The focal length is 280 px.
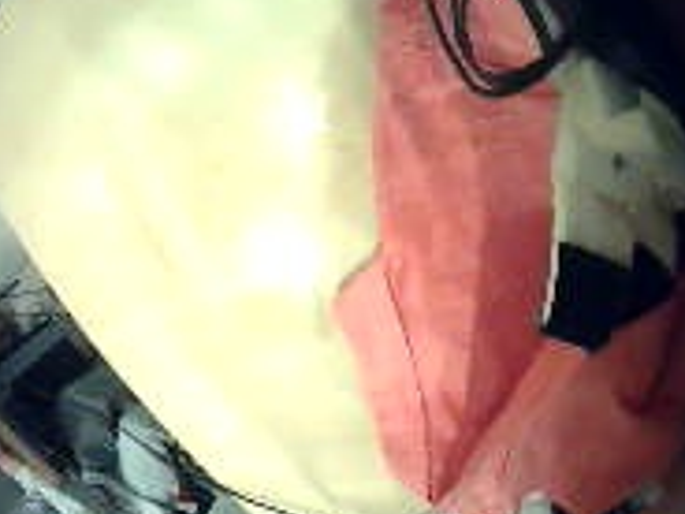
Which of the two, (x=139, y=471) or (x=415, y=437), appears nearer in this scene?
(x=415, y=437)

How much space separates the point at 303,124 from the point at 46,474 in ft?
3.47

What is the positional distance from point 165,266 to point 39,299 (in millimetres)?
1774

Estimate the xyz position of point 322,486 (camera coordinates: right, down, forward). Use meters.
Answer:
(-0.003, 0.264, 0.261)

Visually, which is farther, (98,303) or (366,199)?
(98,303)

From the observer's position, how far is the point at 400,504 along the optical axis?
0.870 ft

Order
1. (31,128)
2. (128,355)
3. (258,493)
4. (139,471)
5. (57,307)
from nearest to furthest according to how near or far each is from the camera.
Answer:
(31,128)
(128,355)
(258,493)
(139,471)
(57,307)

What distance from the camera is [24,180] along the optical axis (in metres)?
0.15

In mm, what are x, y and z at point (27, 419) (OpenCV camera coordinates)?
(-1351, 626, 539)

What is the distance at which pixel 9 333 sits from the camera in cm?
102.1

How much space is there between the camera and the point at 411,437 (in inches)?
7.22

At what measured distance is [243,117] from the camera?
153 millimetres

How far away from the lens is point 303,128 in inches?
6.15

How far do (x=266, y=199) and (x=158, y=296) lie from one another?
0.12 meters

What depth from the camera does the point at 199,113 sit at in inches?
5.94

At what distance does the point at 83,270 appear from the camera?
0.18 metres

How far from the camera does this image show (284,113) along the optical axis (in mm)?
153

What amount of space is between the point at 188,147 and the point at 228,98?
39 mm

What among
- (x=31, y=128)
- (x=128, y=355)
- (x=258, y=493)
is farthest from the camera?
(x=258, y=493)

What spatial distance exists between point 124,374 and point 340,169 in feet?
0.96

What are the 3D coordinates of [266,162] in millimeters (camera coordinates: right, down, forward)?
(-40, -56, 161)

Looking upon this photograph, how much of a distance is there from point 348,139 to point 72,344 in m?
1.98
